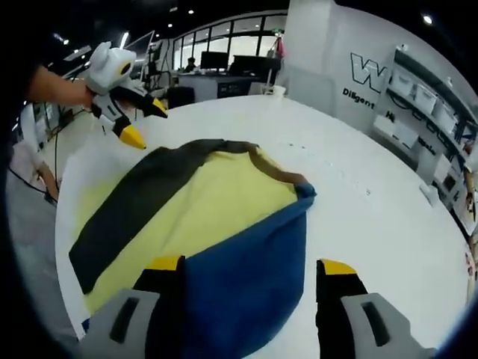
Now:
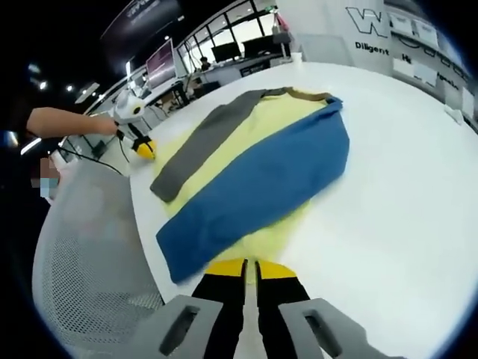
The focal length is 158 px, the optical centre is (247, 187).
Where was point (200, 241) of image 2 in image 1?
out of view
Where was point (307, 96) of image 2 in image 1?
[272, 171]
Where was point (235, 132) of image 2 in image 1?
[161, 214]
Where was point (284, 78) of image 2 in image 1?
[255, 119]
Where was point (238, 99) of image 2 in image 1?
[183, 149]
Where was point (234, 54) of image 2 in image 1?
[219, 66]
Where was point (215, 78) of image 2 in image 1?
[192, 85]
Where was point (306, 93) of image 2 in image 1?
[272, 164]
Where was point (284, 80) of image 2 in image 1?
[254, 122]
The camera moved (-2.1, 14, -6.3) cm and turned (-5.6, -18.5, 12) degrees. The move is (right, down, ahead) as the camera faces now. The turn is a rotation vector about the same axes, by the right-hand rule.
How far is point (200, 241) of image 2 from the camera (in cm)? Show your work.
Same point in image 1: out of view, so can't triangulate
Depth by eye ≈ 15.6 cm
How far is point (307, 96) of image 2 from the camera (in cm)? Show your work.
Same point in image 1: (272, 171)
Lens distortion: too large to triangulate
Depth by eye ≈ 31.0 cm
